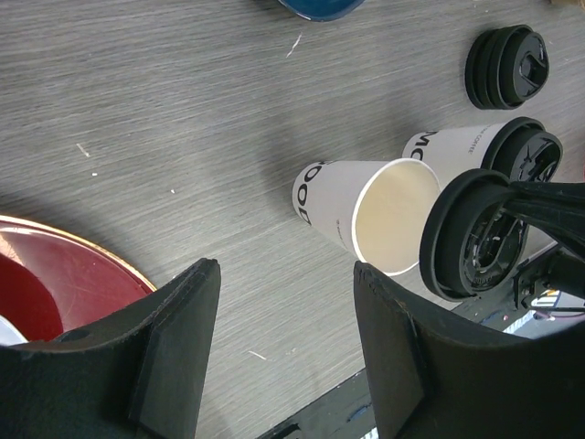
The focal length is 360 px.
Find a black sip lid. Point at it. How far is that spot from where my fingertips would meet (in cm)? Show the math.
Where the fingertips would meet: pixel (285, 265), depth ≈ 14.9 cm
Black sip lid: pixel (506, 68), depth ≈ 38.2 cm
Ahead = object depth - fingertip depth = 38.2 - 14.9 = 23.3 cm
Right of the fingertips ≈ 23.3 cm
Down from the fingertips ≈ -18.3 cm
Straight-line distance = √(ahead² + right² + down²) = √(23.3² + 23.3² + (-18.3)²) = 37.7 cm
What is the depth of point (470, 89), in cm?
41.4
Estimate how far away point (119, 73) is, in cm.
24.7
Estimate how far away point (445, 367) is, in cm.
6.3
